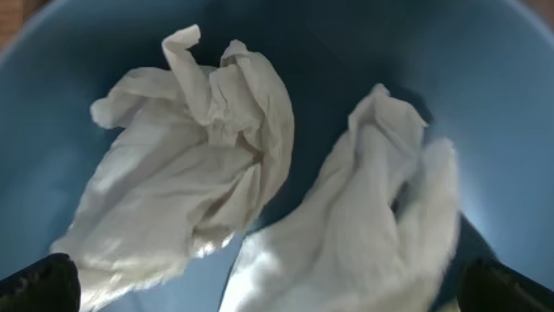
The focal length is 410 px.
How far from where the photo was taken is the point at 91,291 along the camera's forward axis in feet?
0.395

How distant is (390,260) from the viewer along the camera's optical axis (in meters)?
0.134

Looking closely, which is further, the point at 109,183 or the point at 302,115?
the point at 302,115

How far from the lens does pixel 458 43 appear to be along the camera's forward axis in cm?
12.8

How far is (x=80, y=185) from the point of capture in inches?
5.51

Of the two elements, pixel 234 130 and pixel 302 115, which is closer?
pixel 234 130

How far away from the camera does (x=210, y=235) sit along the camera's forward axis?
0.131 metres

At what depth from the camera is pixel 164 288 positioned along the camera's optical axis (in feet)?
0.498

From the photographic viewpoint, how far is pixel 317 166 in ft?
0.512

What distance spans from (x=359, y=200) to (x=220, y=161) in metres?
0.048

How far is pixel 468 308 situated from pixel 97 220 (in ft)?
0.339

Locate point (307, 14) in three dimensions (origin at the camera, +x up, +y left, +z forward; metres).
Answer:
(0.046, -0.010, 0.131)

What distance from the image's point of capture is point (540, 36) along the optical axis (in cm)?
11.4

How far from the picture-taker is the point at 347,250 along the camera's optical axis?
0.136m

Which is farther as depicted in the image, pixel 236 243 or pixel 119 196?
pixel 236 243

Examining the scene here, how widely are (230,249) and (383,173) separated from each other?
6.2 centimetres

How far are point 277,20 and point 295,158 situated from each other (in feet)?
0.167

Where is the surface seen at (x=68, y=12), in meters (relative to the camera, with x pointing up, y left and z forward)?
(0.036, 0.053, 0.100)

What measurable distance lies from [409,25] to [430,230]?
0.067 metres

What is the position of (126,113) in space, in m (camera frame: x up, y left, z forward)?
(0.014, 0.048, 0.130)

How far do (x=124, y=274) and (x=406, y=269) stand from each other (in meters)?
0.088
